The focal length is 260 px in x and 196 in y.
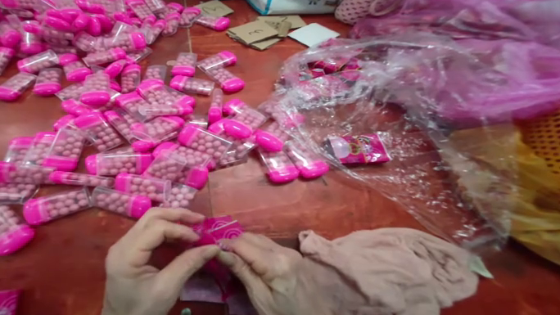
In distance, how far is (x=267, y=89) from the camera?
430mm

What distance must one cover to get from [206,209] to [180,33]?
1.486 feet

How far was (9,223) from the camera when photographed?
0.785 ft

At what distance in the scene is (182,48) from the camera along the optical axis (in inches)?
17.07

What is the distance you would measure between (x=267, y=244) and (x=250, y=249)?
0.080ft

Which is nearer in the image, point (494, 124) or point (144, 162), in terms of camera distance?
point (144, 162)

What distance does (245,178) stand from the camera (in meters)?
0.348

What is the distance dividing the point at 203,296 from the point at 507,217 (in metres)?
0.347

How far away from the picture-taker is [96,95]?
29.4 centimetres

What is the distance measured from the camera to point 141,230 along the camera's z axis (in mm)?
191

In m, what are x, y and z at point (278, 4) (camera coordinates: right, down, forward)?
(0.001, -0.436, 0.517)

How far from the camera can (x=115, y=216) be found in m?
0.280

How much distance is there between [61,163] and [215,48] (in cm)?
38.2

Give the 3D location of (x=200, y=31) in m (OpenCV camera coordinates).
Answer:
(-0.154, -0.340, 0.464)

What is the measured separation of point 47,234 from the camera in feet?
0.840

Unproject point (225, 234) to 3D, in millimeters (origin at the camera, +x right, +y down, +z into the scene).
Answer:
(-62, 113, 301)

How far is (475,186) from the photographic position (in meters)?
0.380

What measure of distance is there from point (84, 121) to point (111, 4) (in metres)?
0.379

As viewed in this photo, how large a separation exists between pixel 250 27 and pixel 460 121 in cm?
40.6
